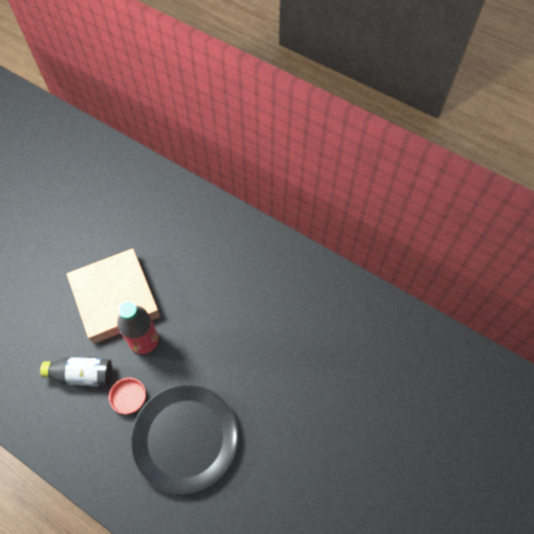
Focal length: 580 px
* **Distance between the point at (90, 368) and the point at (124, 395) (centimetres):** 8 cm
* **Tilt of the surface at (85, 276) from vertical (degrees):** 90°
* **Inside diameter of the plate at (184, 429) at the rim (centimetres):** 19 cm
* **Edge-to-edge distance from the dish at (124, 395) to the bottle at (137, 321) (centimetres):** 5 cm
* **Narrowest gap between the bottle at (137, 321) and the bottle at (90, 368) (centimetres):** 4 cm
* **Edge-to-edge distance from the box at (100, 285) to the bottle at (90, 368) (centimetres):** 4 cm
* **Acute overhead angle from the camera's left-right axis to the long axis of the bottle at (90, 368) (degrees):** 3°
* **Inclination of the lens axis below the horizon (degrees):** 63°
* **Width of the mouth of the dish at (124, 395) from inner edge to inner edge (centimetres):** 6 cm
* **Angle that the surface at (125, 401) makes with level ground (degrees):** 0°
